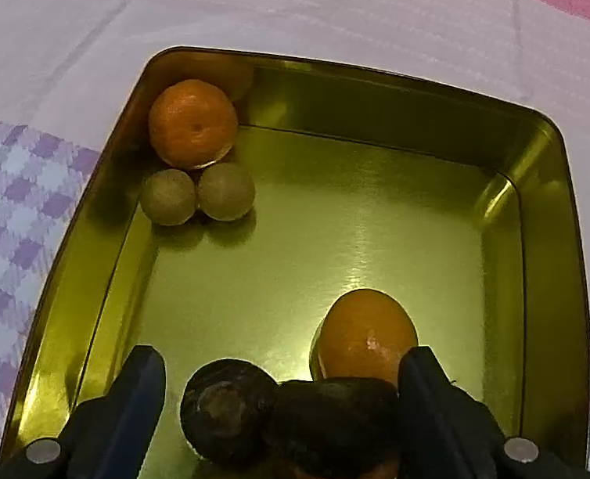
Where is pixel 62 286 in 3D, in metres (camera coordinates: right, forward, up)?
(-0.075, 0.144, -0.016)

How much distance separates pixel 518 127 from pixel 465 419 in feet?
0.474

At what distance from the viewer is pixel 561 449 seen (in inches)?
5.29

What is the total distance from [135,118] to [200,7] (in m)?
0.130

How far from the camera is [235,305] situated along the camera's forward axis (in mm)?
187

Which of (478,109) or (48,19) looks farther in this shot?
(48,19)

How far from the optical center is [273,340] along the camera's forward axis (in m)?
0.182

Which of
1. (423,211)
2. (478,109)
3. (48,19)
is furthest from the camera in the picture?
(48,19)

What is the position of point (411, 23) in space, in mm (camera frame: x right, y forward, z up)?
(72, 270, 132)

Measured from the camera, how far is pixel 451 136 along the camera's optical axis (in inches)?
8.05

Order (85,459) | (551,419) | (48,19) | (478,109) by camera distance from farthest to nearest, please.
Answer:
(48,19), (478,109), (551,419), (85,459)

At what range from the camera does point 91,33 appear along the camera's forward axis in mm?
256

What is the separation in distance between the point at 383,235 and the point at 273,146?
6.5 cm

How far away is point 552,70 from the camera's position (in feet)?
0.860

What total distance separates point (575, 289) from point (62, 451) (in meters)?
0.161

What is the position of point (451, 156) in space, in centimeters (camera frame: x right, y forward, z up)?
(7.4, 21.8, 3.9)

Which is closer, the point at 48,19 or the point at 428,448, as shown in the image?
the point at 428,448

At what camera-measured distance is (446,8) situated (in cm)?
28.1

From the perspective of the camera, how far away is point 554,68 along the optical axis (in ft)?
0.862

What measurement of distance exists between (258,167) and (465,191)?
9.6cm

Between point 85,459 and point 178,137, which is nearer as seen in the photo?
point 85,459

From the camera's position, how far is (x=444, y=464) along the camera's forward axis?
0.082m

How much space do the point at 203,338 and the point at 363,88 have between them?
11.9 cm
